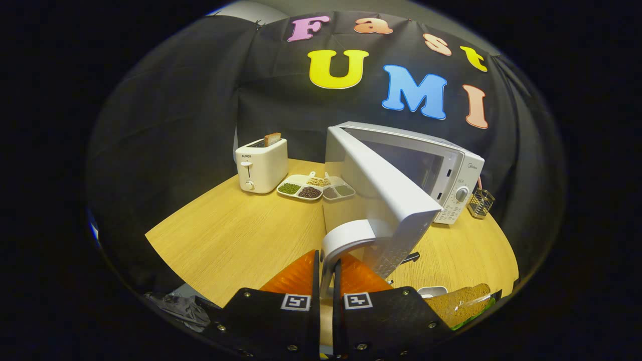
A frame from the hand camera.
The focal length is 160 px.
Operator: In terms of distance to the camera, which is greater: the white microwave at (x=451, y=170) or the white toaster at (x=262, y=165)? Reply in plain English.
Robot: Of the white microwave at (x=451, y=170) and the white toaster at (x=262, y=165), the more remote from the camera is the white toaster.
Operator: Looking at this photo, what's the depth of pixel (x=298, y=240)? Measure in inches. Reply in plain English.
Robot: Pixel (x=298, y=240) has a depth from the camera of 13.3 in.
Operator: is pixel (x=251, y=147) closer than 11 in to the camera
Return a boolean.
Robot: false
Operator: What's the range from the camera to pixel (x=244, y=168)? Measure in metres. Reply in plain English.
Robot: Relative to the camera, pixel (x=244, y=168) sits at a depth of 0.455 m.
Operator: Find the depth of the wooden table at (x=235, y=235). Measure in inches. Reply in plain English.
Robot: The wooden table at (x=235, y=235) sits 12.8 in from the camera.
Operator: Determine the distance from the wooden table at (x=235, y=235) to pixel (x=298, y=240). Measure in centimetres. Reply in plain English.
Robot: From the wooden table at (x=235, y=235) to pixel (x=298, y=240) it is 14.8 cm.
